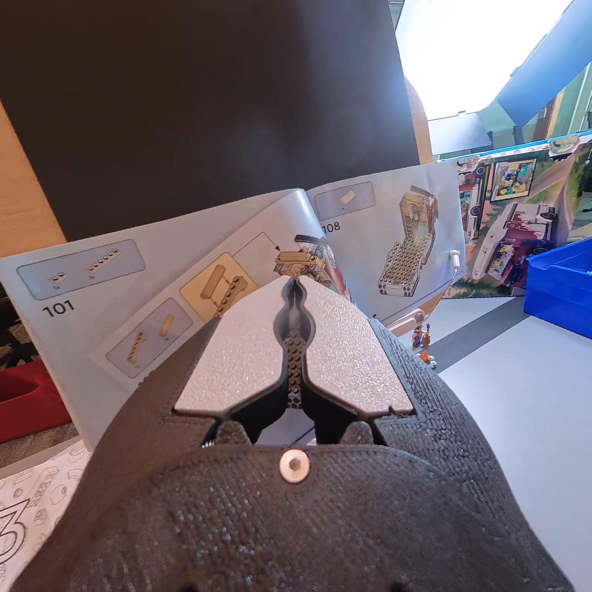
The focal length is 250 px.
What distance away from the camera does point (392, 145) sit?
222 millimetres

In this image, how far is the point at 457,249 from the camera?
0.889ft

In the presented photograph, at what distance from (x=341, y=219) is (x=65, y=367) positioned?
20.3 centimetres

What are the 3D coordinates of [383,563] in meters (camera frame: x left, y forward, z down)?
(-0.014, 0.038, 0.041)

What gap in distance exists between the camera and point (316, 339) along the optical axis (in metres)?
0.086

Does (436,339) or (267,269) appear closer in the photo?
(267,269)

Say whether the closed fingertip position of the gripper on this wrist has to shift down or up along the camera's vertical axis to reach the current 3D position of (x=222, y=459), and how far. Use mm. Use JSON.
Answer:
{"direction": "down", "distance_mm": 42}

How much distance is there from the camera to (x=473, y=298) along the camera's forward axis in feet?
1.694

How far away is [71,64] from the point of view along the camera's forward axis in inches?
5.36

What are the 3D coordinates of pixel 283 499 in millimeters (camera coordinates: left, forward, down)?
(2, 45, 37)

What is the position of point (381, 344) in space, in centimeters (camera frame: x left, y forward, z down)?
(-2.9, 8.4, 1.7)

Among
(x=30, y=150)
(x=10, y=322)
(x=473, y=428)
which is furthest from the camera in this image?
(x=10, y=322)

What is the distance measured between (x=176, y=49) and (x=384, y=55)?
17.2 cm

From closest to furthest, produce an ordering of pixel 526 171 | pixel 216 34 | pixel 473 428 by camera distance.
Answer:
pixel 473 428, pixel 216 34, pixel 526 171

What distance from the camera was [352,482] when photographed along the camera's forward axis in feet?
0.156

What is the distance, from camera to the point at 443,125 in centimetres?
47.8

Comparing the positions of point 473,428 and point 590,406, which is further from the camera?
point 590,406

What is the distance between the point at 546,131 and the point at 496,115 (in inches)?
206.47

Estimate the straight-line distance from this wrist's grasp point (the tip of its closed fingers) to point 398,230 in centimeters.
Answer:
12.8

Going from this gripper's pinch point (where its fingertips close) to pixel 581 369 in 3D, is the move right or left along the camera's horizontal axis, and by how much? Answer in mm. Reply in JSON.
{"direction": "right", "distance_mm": 384}

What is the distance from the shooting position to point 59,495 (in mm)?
222

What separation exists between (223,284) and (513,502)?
0.468 ft

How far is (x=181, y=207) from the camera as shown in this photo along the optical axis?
0.159 m

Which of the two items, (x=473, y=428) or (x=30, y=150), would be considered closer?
(x=473, y=428)

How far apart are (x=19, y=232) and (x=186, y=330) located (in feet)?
0.339

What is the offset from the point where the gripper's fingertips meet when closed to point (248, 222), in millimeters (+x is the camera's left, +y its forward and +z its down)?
(30, 13, -37)

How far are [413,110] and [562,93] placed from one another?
239.83 inches
